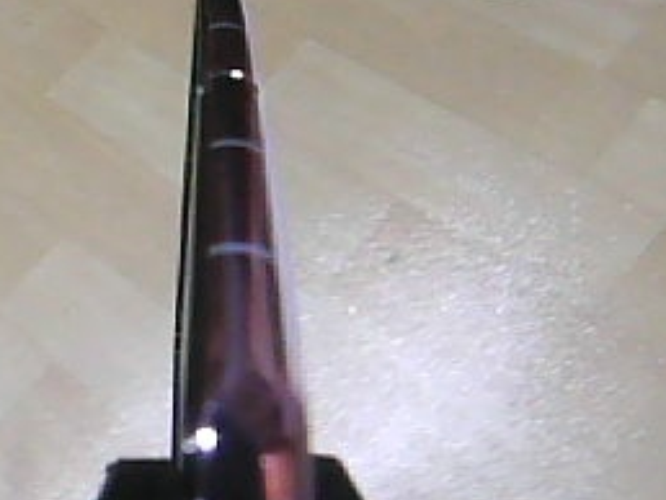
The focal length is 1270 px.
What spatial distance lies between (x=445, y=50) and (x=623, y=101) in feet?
0.702

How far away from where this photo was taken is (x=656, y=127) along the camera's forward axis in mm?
1401

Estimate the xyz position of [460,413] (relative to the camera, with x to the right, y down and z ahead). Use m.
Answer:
(0.126, 0.160, 1.267)

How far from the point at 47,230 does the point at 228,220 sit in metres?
1.380

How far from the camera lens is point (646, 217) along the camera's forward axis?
134.6cm

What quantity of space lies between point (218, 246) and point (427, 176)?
1.302 meters

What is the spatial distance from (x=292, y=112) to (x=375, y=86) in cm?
10.1

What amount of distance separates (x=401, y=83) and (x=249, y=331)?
1.398 meters

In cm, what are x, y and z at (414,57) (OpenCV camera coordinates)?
(9.7, -22.6, 151.1)

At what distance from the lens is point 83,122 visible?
1550 millimetres

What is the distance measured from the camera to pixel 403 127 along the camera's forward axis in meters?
1.461

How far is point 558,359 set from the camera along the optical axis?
1.279 meters

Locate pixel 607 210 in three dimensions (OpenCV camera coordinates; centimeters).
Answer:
(28.5, -4.2, 135.8)

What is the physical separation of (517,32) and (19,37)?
64.1 centimetres

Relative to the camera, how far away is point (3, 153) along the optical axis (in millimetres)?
1549

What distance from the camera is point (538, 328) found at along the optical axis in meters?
1.301

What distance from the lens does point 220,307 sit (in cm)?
11.7

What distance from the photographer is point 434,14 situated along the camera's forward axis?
5.053 feet

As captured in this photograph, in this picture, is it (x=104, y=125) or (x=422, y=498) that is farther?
(x=104, y=125)
